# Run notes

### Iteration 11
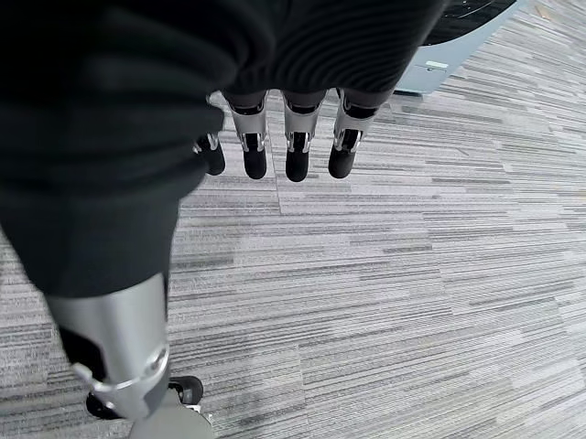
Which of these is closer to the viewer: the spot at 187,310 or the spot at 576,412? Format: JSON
{"estimate": "spot at 187,310"}
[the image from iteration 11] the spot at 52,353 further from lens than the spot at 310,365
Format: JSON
{"estimate": false}

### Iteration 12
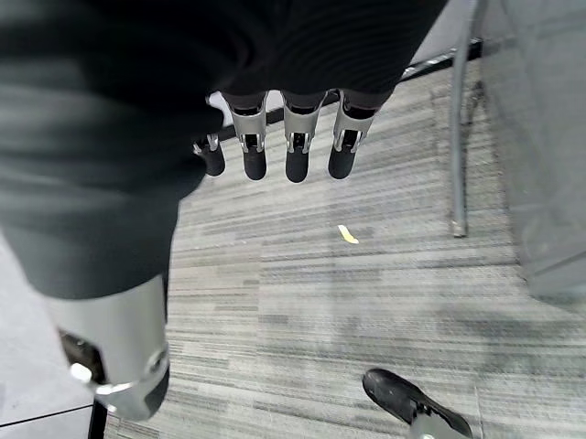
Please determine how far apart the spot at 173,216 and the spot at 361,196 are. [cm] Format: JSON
{"estimate_cm": 66.8}
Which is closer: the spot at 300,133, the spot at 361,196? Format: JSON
{"estimate": "spot at 300,133"}
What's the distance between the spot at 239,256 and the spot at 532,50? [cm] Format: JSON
{"estimate_cm": 69.3}
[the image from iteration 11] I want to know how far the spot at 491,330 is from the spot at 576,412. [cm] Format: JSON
{"estimate_cm": 39.4}

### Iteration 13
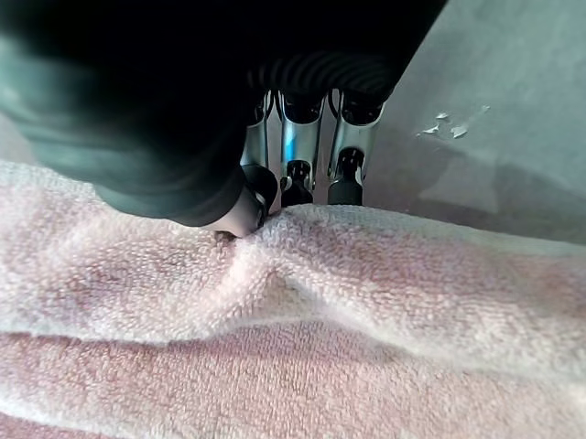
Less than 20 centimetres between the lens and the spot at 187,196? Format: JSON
{"estimate": true}
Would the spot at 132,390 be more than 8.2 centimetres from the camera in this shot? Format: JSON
{"estimate": true}
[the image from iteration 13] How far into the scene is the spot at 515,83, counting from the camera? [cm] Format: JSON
{"estimate_cm": 12.4}
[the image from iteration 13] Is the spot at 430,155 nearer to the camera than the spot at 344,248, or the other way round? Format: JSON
{"estimate": "spot at 344,248"}
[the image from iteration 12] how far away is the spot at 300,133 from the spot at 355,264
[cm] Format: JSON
{"estimate_cm": 52.9}
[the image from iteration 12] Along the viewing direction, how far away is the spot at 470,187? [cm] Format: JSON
{"estimate_cm": 58.4}
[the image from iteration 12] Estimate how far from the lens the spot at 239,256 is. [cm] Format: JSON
{"estimate_cm": 81.2}
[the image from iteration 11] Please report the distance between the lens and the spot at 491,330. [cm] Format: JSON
{"estimate_cm": 82.1}
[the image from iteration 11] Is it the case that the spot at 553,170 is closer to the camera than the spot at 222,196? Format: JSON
{"estimate": false}
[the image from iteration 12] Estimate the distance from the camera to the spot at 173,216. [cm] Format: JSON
{"estimate_cm": 6.2}
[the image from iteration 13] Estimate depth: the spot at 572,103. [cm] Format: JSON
{"estimate_cm": 12.7}
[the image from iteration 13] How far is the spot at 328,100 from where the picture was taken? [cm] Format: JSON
{"estimate_cm": 12.5}
